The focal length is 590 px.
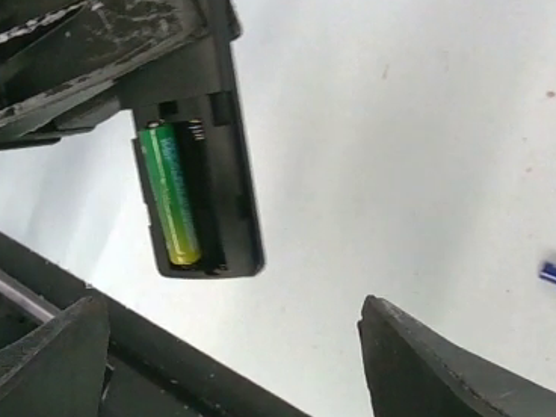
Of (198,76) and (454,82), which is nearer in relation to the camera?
(198,76)

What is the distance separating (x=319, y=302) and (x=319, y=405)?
6.9 centimetres

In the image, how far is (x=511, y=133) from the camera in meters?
0.374

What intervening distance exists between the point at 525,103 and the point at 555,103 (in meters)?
0.017

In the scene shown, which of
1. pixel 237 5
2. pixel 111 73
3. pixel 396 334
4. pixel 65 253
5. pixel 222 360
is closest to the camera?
pixel 396 334

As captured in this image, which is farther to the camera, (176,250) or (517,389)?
(176,250)

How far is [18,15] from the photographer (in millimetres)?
180

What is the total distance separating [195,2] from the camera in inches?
6.39

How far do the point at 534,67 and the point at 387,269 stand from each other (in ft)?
0.501

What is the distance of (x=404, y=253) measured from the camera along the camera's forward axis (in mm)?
389

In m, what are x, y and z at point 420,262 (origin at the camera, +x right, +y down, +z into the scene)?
(0.091, 0.035, 0.383)

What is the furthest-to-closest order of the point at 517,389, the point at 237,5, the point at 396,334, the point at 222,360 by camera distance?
the point at 237,5 → the point at 222,360 → the point at 396,334 → the point at 517,389

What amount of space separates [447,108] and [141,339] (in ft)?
0.949

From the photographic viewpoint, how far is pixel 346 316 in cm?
39.7

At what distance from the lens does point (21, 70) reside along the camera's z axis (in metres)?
0.183

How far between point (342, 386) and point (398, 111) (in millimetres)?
188

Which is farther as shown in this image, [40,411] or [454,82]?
[454,82]

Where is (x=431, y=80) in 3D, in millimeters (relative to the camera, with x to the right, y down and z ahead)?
(100, -84, 401)

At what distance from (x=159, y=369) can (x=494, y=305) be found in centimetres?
25.6

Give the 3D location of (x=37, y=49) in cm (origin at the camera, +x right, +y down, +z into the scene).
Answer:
(-7.4, -4.9, 18.0)

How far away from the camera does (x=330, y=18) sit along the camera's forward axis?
17.38 inches

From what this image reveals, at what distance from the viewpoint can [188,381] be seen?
449 mm

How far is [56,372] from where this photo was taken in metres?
0.105
